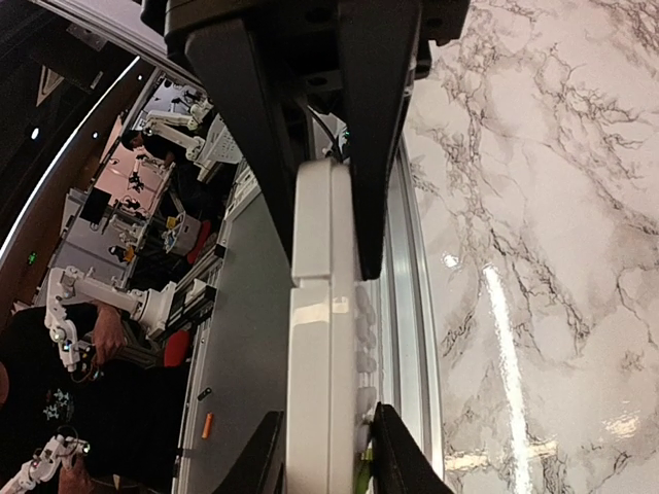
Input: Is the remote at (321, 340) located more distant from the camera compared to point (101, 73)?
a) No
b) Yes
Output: a) No
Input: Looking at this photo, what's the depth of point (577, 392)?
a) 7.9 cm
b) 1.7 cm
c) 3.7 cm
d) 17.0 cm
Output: d) 17.0 cm
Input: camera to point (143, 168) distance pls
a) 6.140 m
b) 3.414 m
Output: b) 3.414 m
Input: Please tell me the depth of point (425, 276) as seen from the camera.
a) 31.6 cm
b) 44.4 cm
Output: a) 31.6 cm
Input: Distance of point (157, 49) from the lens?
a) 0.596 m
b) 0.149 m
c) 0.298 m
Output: a) 0.596 m
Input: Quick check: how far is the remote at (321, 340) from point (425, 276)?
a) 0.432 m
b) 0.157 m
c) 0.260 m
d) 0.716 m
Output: c) 0.260 m
